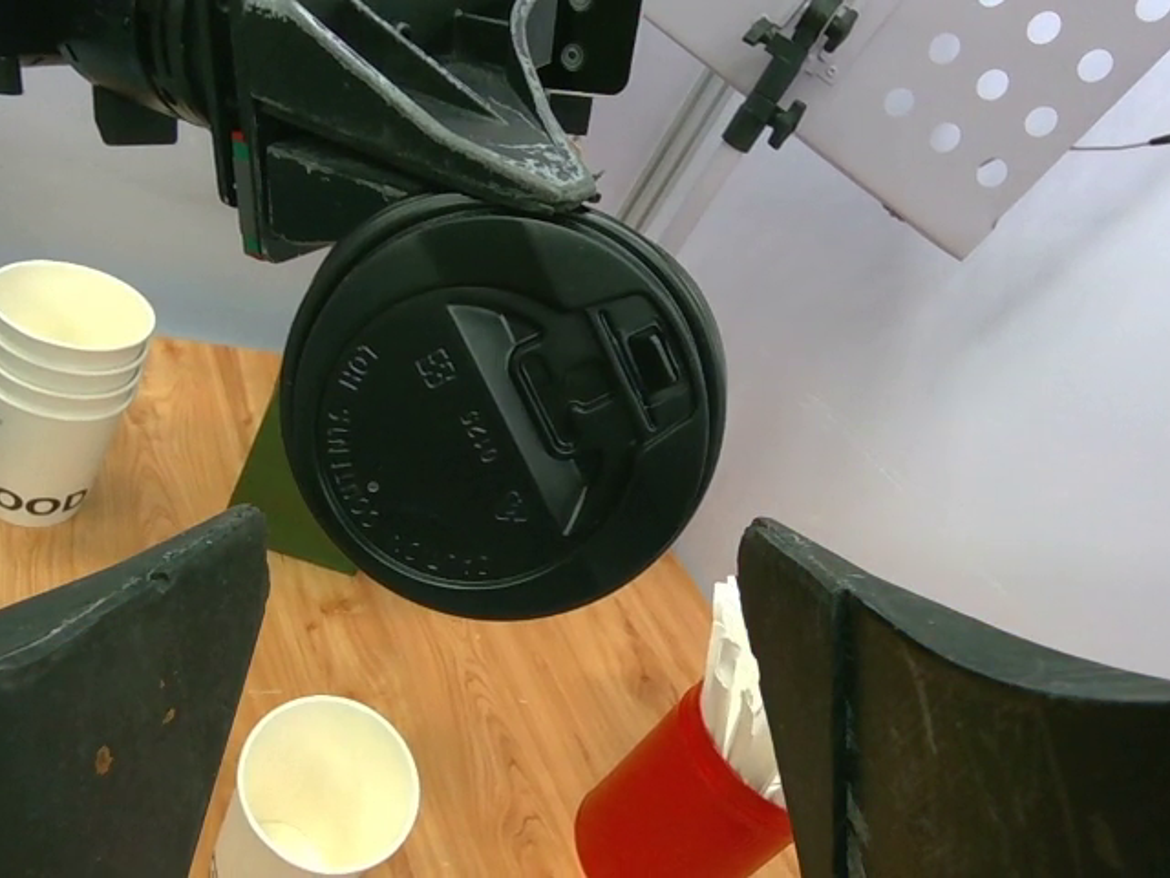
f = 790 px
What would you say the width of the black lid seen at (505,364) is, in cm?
8.3 cm
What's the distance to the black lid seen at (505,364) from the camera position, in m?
0.145 m
